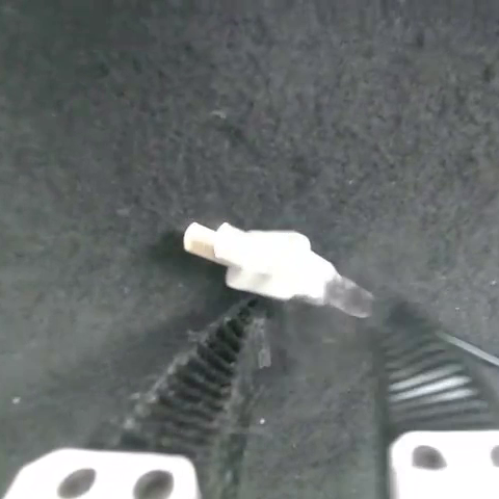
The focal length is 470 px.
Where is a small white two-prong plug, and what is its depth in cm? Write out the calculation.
Location: (268, 264)
Opposite edges: (272, 297), (287, 231)
Size in pixels = √((287 − 272)² + (297 − 231)²) = 68 px
Real size ≈ 1.6 cm
Depth = focal length × real size ÷ size in pixels = 470 × 1.6 ÷ 68 = 11.1 cm
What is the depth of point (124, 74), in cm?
9.6
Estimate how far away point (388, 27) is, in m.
0.113
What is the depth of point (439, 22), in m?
0.118
